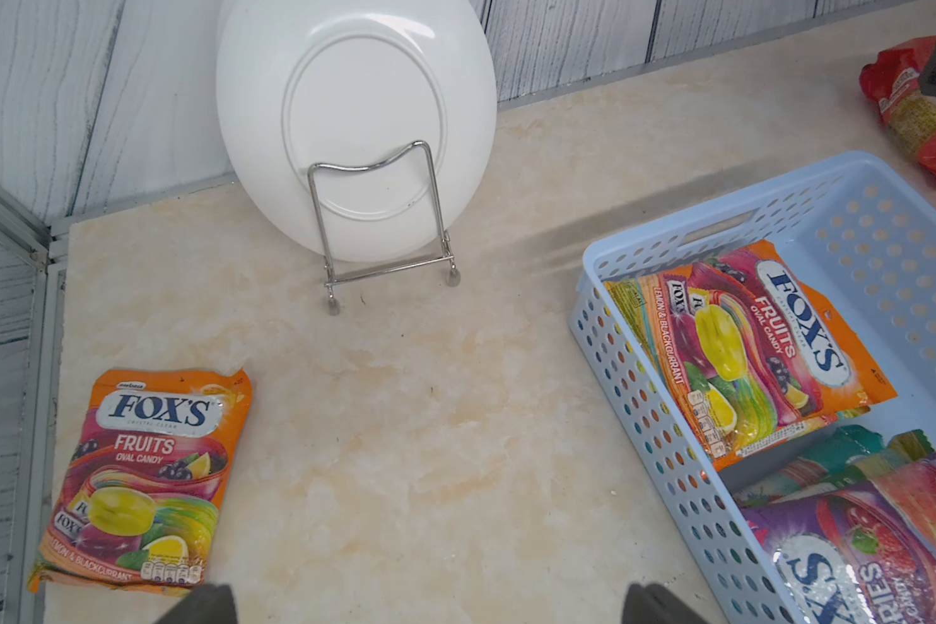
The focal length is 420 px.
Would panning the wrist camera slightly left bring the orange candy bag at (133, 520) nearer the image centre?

Yes.

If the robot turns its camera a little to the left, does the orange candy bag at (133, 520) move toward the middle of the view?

Yes.

